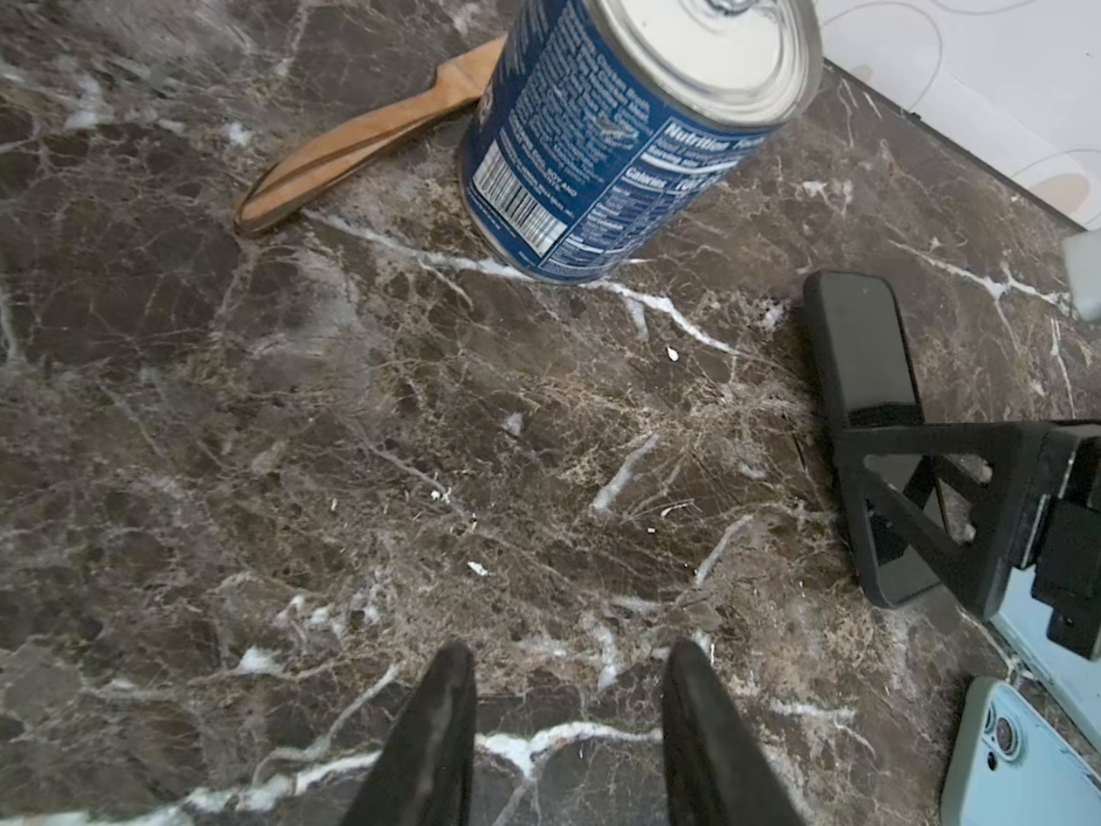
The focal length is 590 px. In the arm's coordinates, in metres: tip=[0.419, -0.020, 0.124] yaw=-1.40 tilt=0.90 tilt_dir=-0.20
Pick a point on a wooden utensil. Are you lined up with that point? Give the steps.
Wooden utensil: pixel (344, 146)
Going straight down, the gripper lands at: (413, 630)
Gap right in the picture ≈ -0.040 m
Gap up in the picture ≈ 0.155 m
Picture right, in the arm's axes = (cos(yaw), sin(yaw)) = (cos(-1.40), sin(-1.40)) = (0.170, -0.985)
Picture up, in the arm's axes = (-sin(yaw), cos(yaw)) = (0.985, 0.170)
Move = gap right × picture right + gap up × picture up = -0.040 × (0.170, -0.985) + 0.155 × (0.985, 0.170) = (0.146, 0.066) m
Goal = tip + move = (0.419, -0.020) + (0.146, 0.066) = (0.565, 0.046) m
Length of the move = √(0.146² + 0.066²) = 0.160 m
Lined up (within 0.02 m)? 0.160 ≥ 0.02, so no
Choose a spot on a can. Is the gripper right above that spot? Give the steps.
Can: pixel (659, 63)
Going straight down, the gripper lands at: (413, 630)
Gap right in the picture ≈ 0.027 m
Gap up in the picture ≈ 0.128 m
Picture right, in the arm's axes = (cos(yaw), sin(yaw)) = (cos(-1.40), sin(-1.40)) = (0.170, -0.985)
Picture up, in the arm's axes = (-sin(yaw), cos(yaw)) = (0.985, 0.170)
Move = gap right × picture right + gap up × picture up = 0.027 × (0.170, -0.985) + 0.128 × (0.985, 0.170) = (0.131, -0.005) m
Goal = tip + move = (0.419, -0.020) + (0.131, -0.005) = (0.550, -0.025) m
Length of the move = √(0.131² + (-0.005)²) = 0.131 m
Lined up (within 0.02 m)? 0.131 ≥ 0.02, so no
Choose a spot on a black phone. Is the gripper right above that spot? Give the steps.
Black phone: pixel (851, 314)
Going straight down, the gripper lands at: (413, 630)
Gap right in the picture ≈ 0.203 m
Gap up in the picture ≈ 0.129 m
Picture right, in the arm's axes = (cos(yaw), sin(yaw)) = (cos(-1.40), sin(-1.40)) = (0.170, -0.985)
Picture up, in the arm's axes = (-sin(yaw), cos(yaw)) = (0.985, 0.170)
Move = gap right × picture right + gap up × picture up = 0.203 × (0.170, -0.985) + 0.129 × (0.985, 0.170) = (0.162, -0.178) m
Goal = tip + move = (0.419, -0.020) + (0.162, -0.178) = (0.581, -0.198) m
Length of the move = √(0.162² + (-0.178)²) = 0.241 m
Lined up (within 0.02 m)? 0.241 ≥ 0.02, so no
